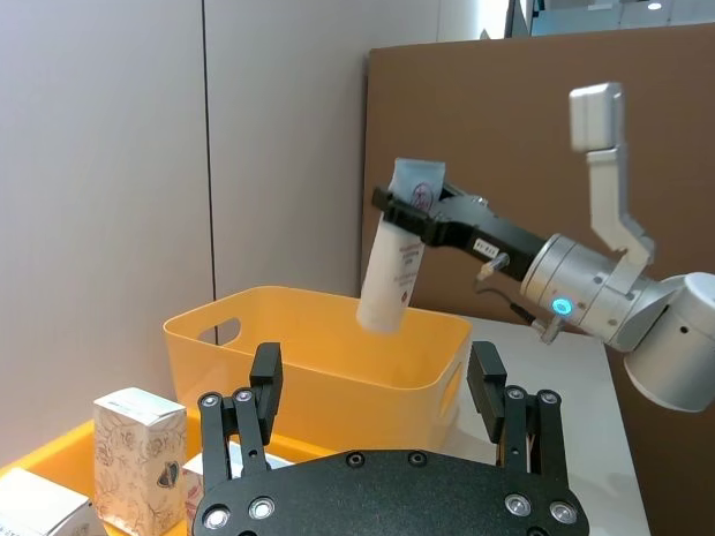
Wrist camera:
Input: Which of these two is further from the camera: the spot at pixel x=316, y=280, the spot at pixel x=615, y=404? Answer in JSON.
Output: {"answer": "spot at pixel x=316, y=280"}
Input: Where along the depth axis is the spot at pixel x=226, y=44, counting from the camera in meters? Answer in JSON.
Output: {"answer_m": 0.553}
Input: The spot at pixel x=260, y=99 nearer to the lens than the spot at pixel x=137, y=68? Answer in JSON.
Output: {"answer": false}
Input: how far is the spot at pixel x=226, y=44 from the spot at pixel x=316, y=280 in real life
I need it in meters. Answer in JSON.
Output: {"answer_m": 0.424}
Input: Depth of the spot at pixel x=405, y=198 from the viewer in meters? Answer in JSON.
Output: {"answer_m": 0.406}
